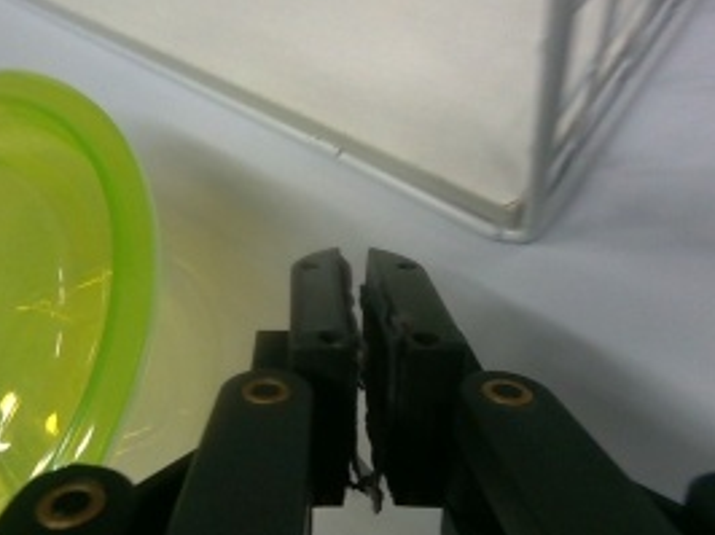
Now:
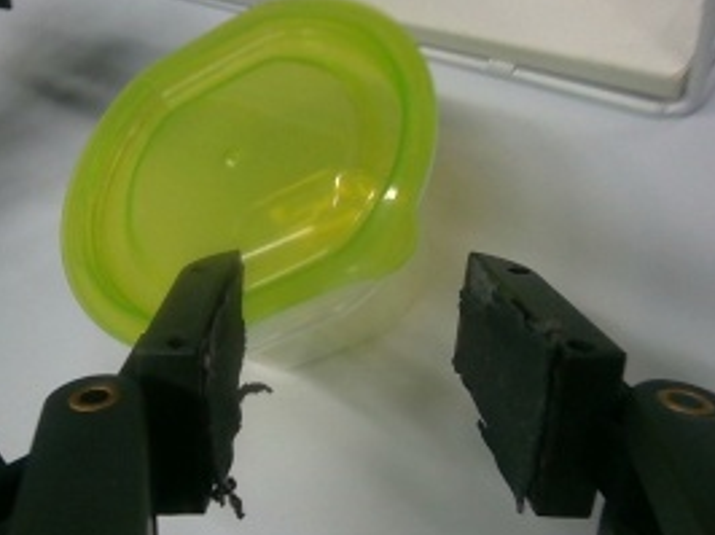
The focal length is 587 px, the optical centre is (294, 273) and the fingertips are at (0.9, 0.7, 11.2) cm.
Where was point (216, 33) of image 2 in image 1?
out of view
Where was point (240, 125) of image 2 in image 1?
out of view
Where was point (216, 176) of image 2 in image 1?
out of view
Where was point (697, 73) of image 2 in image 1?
[532, 205]
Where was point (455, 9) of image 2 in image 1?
[272, 65]
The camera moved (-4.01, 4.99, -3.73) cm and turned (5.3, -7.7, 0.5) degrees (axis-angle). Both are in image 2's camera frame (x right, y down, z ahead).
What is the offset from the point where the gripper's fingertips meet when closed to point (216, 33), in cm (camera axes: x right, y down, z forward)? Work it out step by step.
Same point in image 1: out of view, so can't triangulate
Depth by eye ~ 17.3 cm
Right of the camera = (x - centre x) * depth / focal length = (216 - 294) * 17.3 / 587 = -2.3 cm
Down from the camera = (y - centre y) * depth / focal length = (33 - 273) * 17.3 / 587 = -7.1 cm
Offset = (right, down, depth) - fingertips = (-2.3, -7.1, 17.3) - (0.9, 0.7, 11.2) = (-3.2, -7.8, 6.1) cm
Would the fingertips close on that exact spot? no
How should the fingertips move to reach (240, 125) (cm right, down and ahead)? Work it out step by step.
Same point in image 1: out of view, so can't triangulate
Depth by eye ~ 15.7 cm
Right of the camera = (x - centre x) * depth / focal length = (240 - 294) * 15.7 / 587 = -1.4 cm
Down from the camera = (y - centre y) * depth / focal length = (125 - 273) * 15.7 / 587 = -4.0 cm
Offset = (right, down, depth) - fingertips = (-1.4, -4.0, 15.7) - (0.9, 0.7, 11.2) = (-2.3, -4.7, 4.5) cm
Would the fingertips close on that exact spot? no
